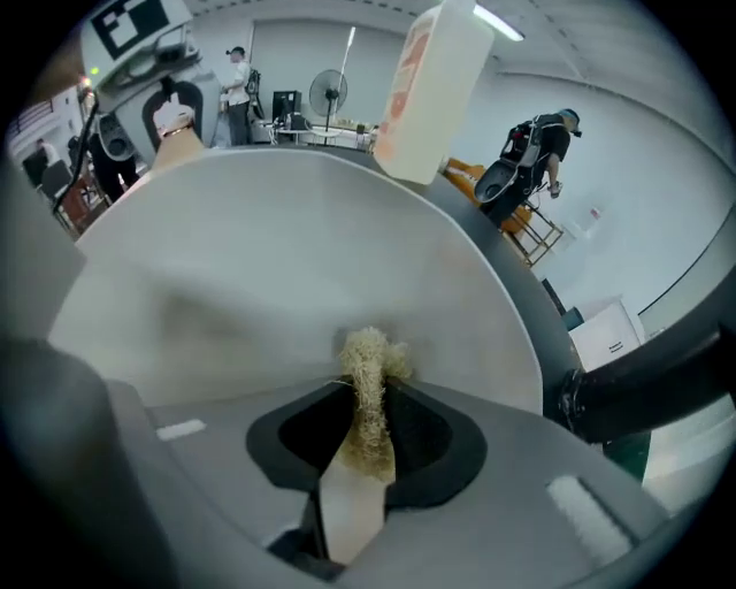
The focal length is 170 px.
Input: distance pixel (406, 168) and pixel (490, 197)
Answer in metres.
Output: Around 1.719 meters
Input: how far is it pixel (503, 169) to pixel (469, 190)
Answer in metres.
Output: Around 1.287 meters
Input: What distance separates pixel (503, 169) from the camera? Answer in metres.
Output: Around 1.158 meters
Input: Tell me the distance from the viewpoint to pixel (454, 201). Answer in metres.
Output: Around 0.221 meters
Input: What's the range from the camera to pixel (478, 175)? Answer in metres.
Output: Around 2.373 meters
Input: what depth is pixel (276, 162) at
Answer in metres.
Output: Around 0.110 meters
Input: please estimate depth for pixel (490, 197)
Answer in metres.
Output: Around 1.315 meters
